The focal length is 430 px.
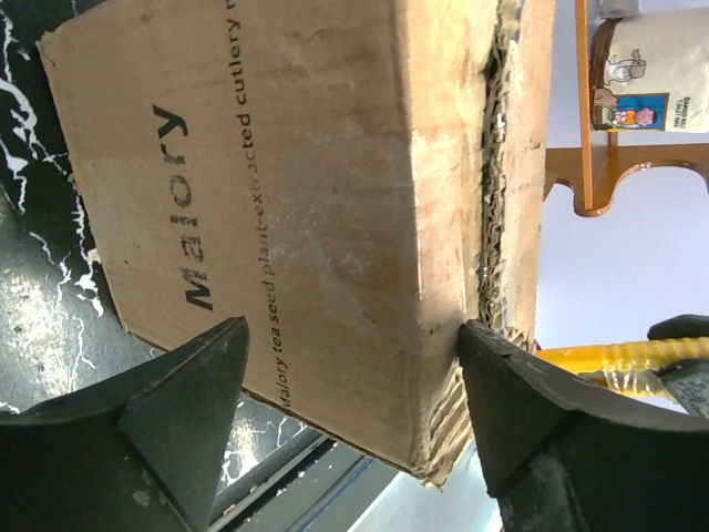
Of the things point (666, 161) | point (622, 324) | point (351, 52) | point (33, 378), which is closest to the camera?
point (351, 52)

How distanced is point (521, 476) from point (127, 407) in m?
0.078

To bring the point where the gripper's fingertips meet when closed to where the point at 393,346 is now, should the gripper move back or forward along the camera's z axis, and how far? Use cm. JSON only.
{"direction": "back", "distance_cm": 2.6}

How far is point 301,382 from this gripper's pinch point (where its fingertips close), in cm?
2.9

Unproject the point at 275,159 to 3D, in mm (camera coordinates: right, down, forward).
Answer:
(-24, -33, 127)

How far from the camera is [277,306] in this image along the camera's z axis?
0.496 ft

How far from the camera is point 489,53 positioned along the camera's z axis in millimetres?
127

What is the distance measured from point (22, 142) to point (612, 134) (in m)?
0.646

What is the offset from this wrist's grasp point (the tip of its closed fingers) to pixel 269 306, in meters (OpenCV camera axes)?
(-0.029, -0.006, 0.005)

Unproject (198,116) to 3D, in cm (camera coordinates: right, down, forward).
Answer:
(-5.3, -5.2, 14.5)

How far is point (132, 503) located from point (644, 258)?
825 millimetres

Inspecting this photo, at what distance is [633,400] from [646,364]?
0.063 metres

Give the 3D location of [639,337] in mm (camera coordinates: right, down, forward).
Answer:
(507, 121, 765)

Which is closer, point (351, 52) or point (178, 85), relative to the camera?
point (351, 52)

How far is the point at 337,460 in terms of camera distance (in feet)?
1.510

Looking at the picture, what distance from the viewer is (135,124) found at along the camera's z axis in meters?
0.173

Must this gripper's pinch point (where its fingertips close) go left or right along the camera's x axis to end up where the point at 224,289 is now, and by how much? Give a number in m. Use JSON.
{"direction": "left", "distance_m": 0.050}

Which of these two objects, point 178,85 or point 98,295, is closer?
point 178,85

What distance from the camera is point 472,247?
137 millimetres

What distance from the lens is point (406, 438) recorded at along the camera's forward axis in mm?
132

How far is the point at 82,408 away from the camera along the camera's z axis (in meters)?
0.070

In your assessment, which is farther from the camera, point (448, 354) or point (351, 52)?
point (448, 354)

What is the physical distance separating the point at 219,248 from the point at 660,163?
61.0 cm

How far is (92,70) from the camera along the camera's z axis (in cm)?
18.2

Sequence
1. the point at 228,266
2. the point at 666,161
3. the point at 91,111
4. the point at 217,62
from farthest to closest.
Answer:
the point at 666,161
the point at 91,111
the point at 228,266
the point at 217,62

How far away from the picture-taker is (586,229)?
2.462 feet

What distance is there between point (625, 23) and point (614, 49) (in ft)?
0.102
